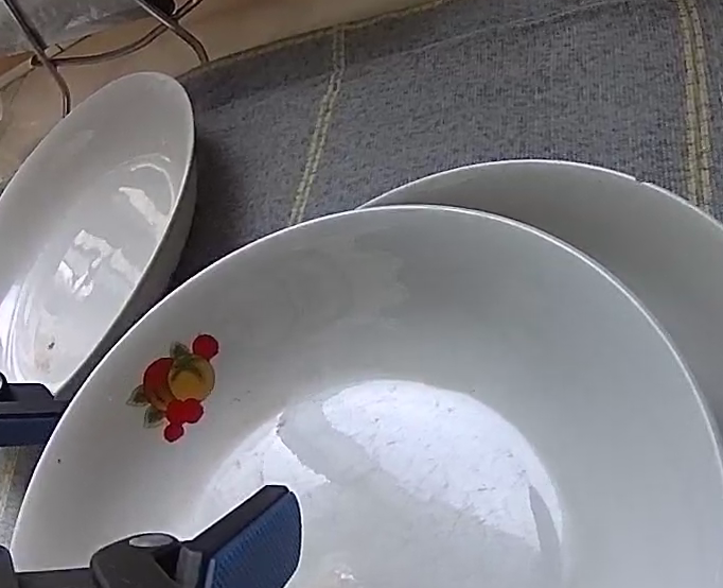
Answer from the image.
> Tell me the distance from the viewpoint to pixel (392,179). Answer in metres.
0.267 m.
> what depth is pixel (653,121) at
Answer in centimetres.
21.3 cm.
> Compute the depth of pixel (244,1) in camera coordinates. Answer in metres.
0.406 m.
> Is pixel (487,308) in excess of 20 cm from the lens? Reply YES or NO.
NO.
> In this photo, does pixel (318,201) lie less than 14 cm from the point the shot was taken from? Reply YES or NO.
NO.
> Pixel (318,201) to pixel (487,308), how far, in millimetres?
139 mm.
